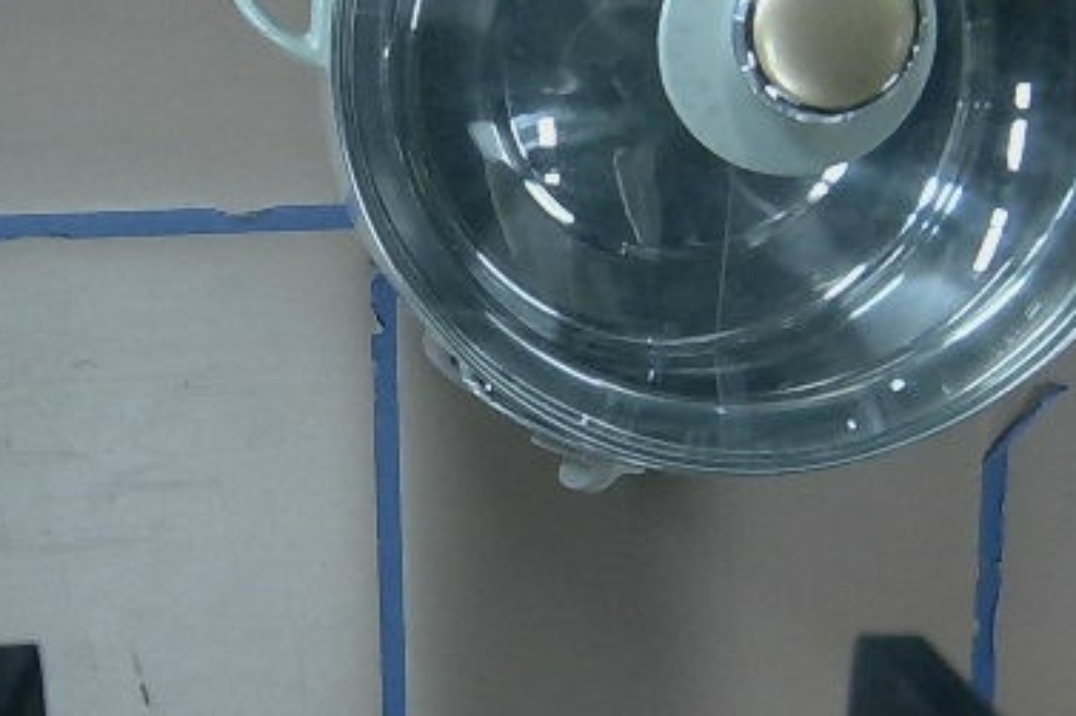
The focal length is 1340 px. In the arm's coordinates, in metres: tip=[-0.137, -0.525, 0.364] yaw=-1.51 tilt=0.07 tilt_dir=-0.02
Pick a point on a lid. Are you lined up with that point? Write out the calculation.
Lid: pixel (766, 27)
Going straight down, the gripper lands at: (395, 322)
Gap right in the picture ~ 0.083 m
Gap up in the picture ~ 0.090 m
Picture right, in the arm's axes = (cos(yaw), sin(yaw)) = (cos(-1.51), sin(-1.51)) = (0.061, -0.998)
Picture up, in the arm's axes = (-sin(yaw), cos(yaw)) = (0.998, 0.061)
Move = gap right * picture right + gap up * picture up = 0.083 * (0.061, -0.998) + 0.090 * (0.998, 0.061) = (0.095, -0.077) m
Target = tip + move = (-0.137, -0.525) + (0.095, -0.077) = (-0.042, -0.602) m
Distance to move = sqrt(0.095**2 + (-0.077)**2) = 0.122 m
Lined up (within 0.02 m)? 0.122 >= 0.02, so no
